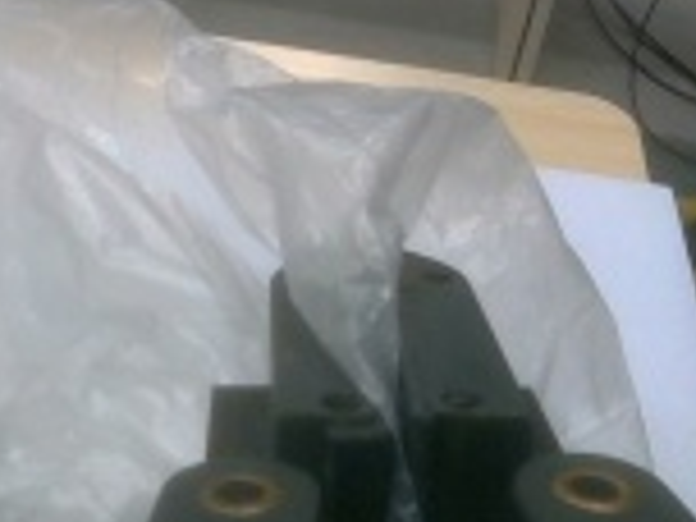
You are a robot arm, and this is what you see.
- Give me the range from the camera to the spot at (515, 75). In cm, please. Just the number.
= 176.8
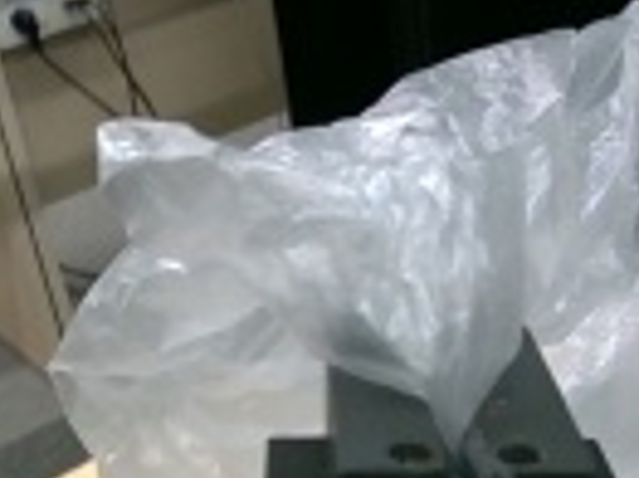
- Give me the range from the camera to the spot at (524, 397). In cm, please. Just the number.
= 9.6
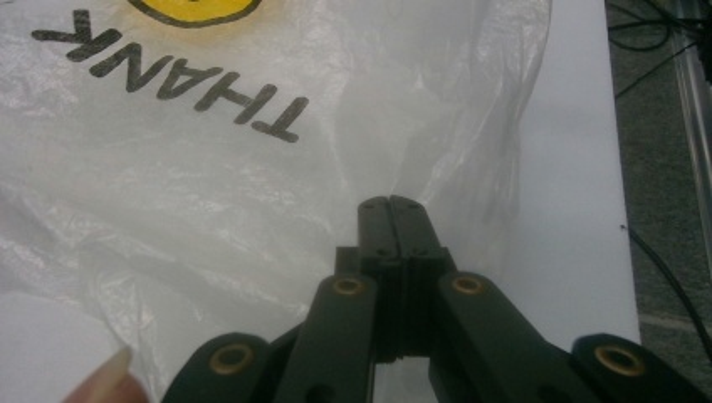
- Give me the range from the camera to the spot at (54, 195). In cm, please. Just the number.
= 16.7
